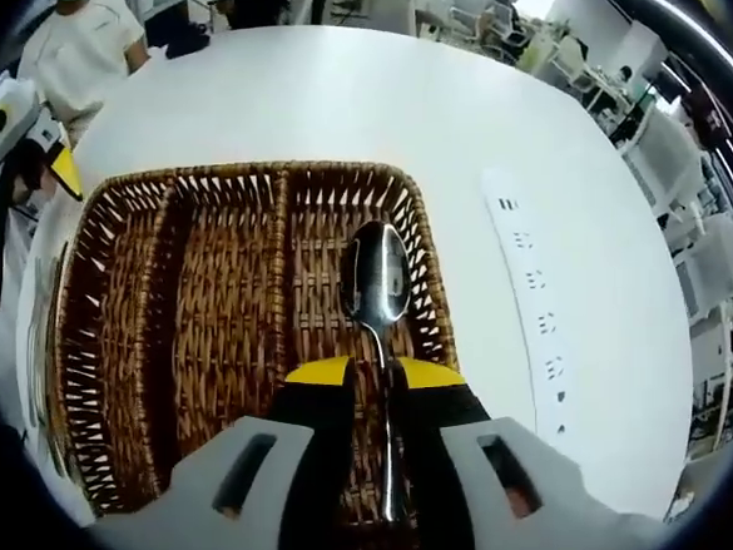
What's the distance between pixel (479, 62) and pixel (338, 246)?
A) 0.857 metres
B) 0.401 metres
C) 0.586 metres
C
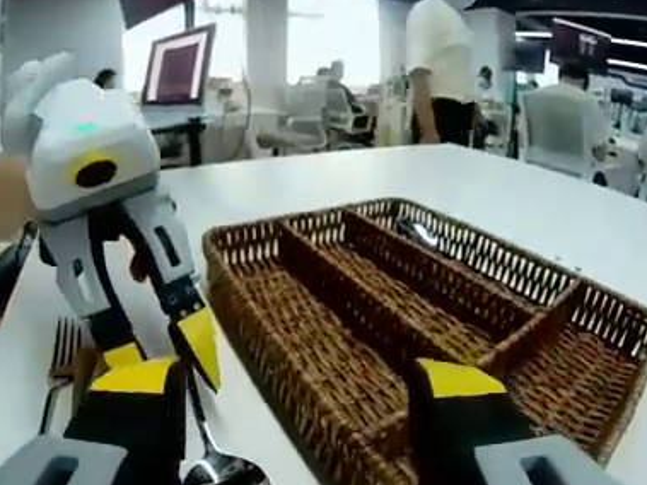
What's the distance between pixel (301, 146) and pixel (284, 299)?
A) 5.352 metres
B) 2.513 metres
B
